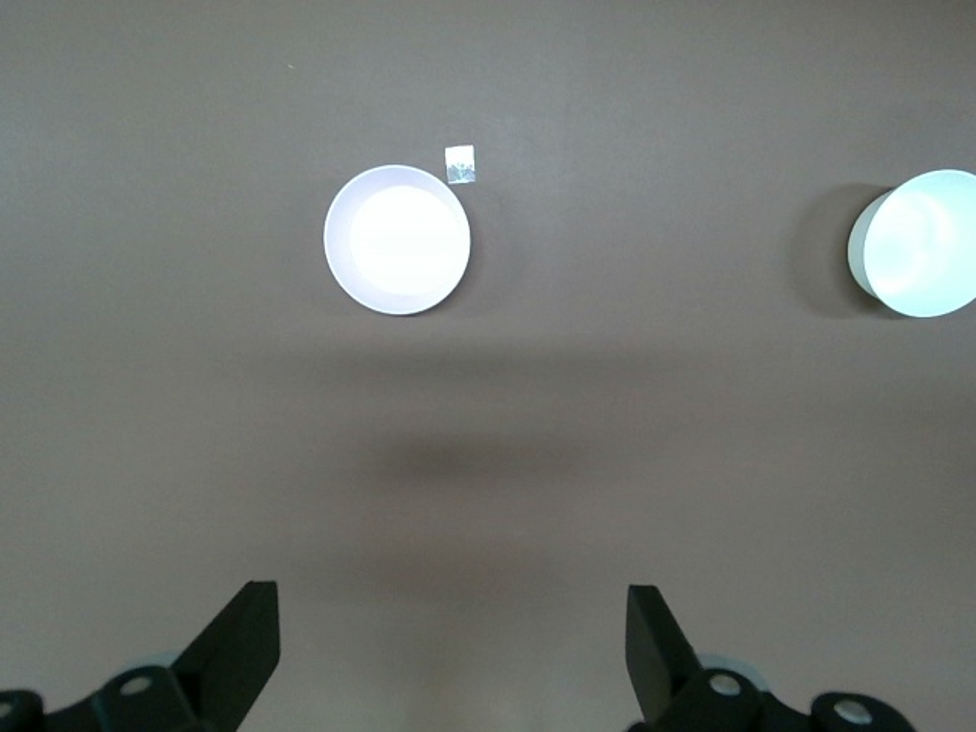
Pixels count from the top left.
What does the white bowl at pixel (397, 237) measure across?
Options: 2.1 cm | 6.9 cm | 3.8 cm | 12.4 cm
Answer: 12.4 cm
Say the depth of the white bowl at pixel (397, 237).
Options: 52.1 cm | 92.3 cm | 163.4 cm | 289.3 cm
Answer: 52.1 cm
